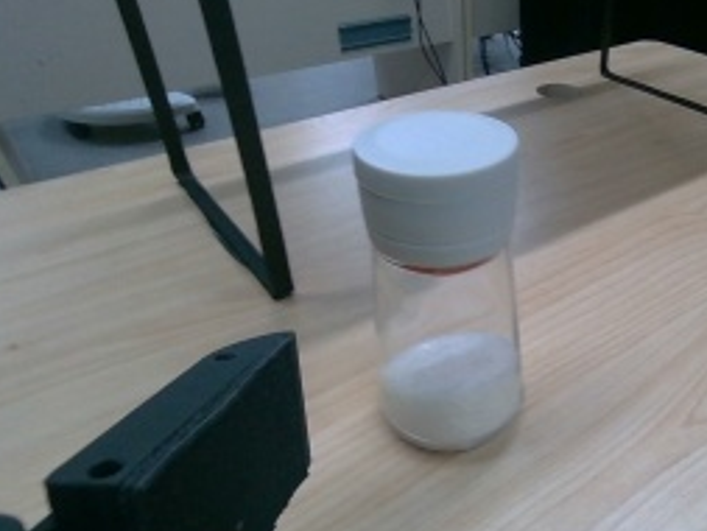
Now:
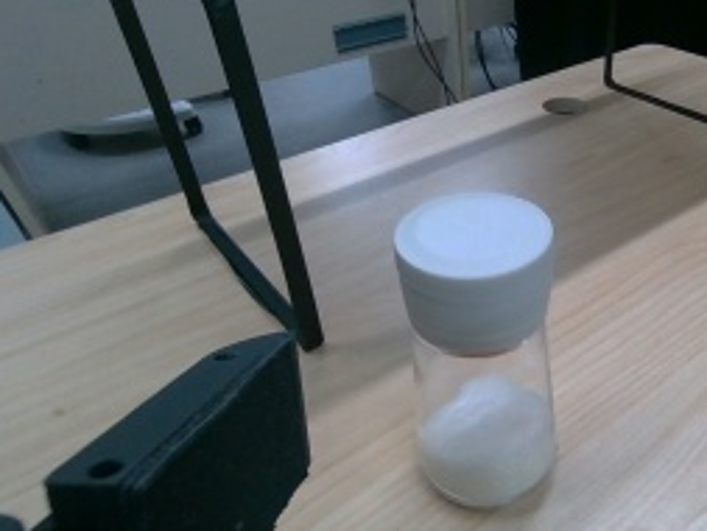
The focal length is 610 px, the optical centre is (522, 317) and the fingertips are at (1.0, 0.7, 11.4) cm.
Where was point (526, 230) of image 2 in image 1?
[490, 139]
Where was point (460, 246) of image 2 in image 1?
[421, 149]
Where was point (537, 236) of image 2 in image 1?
[502, 144]
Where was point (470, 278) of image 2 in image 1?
[430, 176]
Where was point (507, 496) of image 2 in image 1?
[468, 437]
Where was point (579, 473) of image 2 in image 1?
[546, 424]
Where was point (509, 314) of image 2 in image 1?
[471, 221]
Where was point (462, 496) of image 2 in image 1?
[422, 436]
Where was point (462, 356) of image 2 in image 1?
[421, 271]
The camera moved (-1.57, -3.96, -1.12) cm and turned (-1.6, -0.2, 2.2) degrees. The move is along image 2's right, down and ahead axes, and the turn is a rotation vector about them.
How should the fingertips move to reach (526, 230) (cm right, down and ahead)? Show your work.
In image 1: (490, 139)
Lens distortion: small
Without the rotation = (490, 139) rotated by (1.6, 0.2, -2.2) degrees = (485, 122)
Shift in y = 122 - 230 = -108 px
Pixels from centre = 122 - 317 = -195 px
Depth = (focal length * move down - pixels from centre * move ahead) / shift = (610 * (-3.96) - (-195) * (-1.12)) / (-108) = (-2415.6 - 218.4) / (-108) = -2634 / (-108) = 24.4 cm
Right of the camera = (x - centre x) * depth / focal length = (526 - 522) * 24.4 / 610 = 0.2 cm
Down from the camera = (y - centre y) * depth / focal length = (230 - 317) * 24.4 / 610 = -3.5 cm
Offset = (right, down, depth) - fingertips = (0.2, -3.5, 24.4) - (1.0, 0.7, 11.4) = (-0.8, -4.2, 13.0) cm
Between the fingers? no
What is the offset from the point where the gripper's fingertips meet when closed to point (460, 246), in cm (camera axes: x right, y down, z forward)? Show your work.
In image 1: (421, 149)
Lens distortion: small
Without the rotation = (421, 149) rotated by (1.6, 0.2, -2.2) degrees = (416, 135)
Shift in y = 135 - 246 = -111 px
Pixels from centre = 135 - 317 = -182 px
Depth = (focal length * move down - pixels from centre * move ahead) / shift = (610 * (-3.96) - (-182) * (-1.12)) / (-111) = (-2415.6 - 203.84) / (-111) = -2619.44 / (-111) = 23.6 cm
Right of the camera = (x - centre x) * depth / focal length = (460 - 522) * 23.6 / 610 = -2.4 cm
Down from the camera = (y - centre y) * depth / focal length = (246 - 317) * 23.6 / 610 = -2.7 cm
Offset = (right, down, depth) - fingertips = (-2.4, -2.7, 23.6) - (1.0, 0.7, 11.4) = (-3.4, -3.4, 12.2) cm
Between the fingers? no
